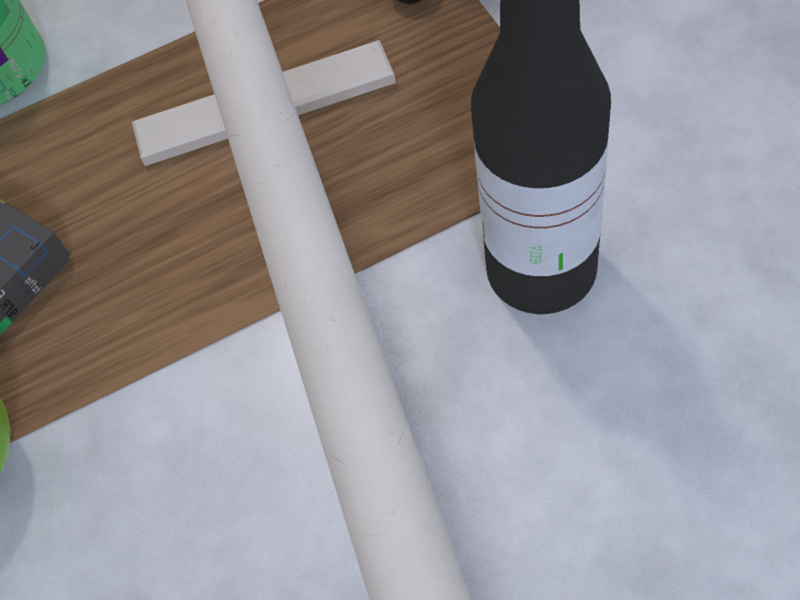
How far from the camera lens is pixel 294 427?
0.54 metres

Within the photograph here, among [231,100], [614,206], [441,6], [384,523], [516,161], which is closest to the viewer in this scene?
[384,523]

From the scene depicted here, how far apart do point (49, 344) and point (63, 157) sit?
0.429ft

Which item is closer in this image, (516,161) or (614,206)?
(516,161)

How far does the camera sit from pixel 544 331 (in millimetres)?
553

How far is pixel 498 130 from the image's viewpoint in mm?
439

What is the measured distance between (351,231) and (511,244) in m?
0.12

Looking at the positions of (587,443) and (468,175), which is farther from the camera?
(468,175)

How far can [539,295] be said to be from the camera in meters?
0.54

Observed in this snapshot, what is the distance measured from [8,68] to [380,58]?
0.23m

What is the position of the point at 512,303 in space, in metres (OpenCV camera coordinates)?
(0.060, 0.002, 0.558)

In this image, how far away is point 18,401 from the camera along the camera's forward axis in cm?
56.8

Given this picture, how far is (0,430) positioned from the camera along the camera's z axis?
0.52m

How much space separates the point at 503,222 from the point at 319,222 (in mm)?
215

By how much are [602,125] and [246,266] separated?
23.5 centimetres

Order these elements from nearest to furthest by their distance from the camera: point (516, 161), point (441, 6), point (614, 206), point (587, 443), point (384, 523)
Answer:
point (384, 523)
point (516, 161)
point (587, 443)
point (614, 206)
point (441, 6)

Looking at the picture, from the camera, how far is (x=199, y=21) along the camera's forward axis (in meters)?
0.34

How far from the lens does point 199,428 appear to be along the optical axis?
21.62 inches

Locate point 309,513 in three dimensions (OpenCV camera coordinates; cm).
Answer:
(-4.5, 10.5, 51.9)

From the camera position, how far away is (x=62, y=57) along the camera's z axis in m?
0.69

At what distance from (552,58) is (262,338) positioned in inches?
9.44

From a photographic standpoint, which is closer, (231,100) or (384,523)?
(384,523)

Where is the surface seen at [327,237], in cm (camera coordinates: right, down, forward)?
(-2.0, -1.7, 28.9)
